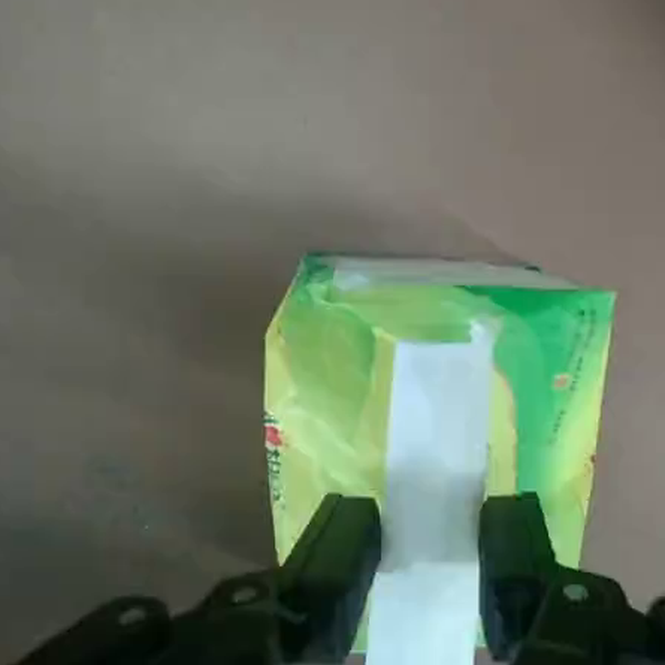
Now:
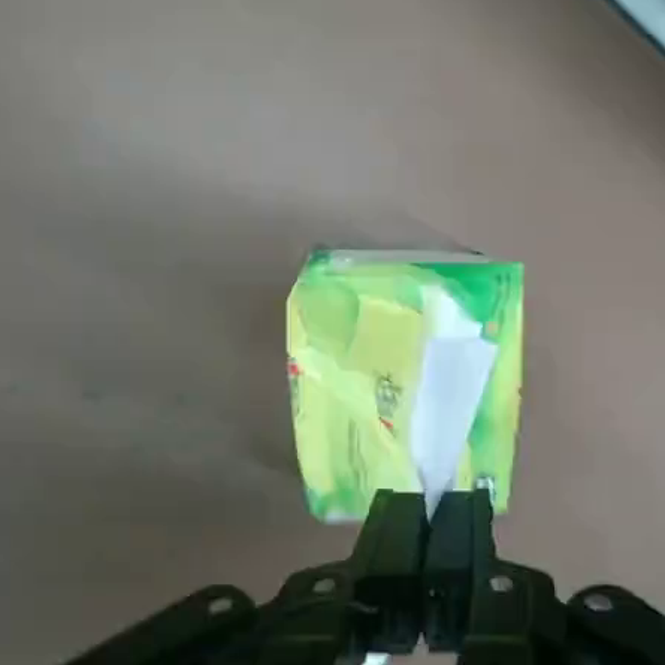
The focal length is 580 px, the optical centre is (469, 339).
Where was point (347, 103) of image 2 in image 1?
[362, 51]
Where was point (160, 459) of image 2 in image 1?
[79, 549]
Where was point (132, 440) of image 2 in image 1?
[37, 523]
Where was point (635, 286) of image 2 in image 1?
out of view
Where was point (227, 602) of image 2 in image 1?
on the gripper
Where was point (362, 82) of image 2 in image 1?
[385, 22]
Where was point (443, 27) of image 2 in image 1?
out of view
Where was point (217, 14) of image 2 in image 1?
out of view
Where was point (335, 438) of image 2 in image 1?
hidden
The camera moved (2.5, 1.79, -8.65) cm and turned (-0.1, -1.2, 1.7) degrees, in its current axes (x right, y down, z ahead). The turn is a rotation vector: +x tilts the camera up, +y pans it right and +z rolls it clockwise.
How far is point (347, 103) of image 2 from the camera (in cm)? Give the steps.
In image 1: (362, 51)
Lens distortion: small
Without the rotation = (362, 51) rotated by (0.1, 1.2, -1.7) degrees = (366, 54)
Parallax in y = 54 - 103 = -49 px
Pixels from centre = 54 - 339 = -285 px
Depth = (focal length * move down - pixels from centre * move ahead) / parallax = (580 * 1.79 - (-285) * (-8.65)) / (-49) = (1038.2 - 2465.25) / (-49) = -1427.05 / (-49) = 29.1 cm
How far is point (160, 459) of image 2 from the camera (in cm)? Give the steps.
In image 1: (79, 549)
Lens distortion: small
Without the rotation = (79, 549) rotated by (0.1, 1.2, -1.7) degrees = (103, 556)
Parallax in y = 556 - 459 = 97 px
Pixels from centre = 556 - 339 = 217 px
Depth = (focal length * move down - pixels from centre * move ahead) / parallax = (580 * 1.79 - 217 * (-8.65)) / 97 = (1038.2 - (-1877.05)) / 97 = 2915.25 / 97 = 30.1 cm
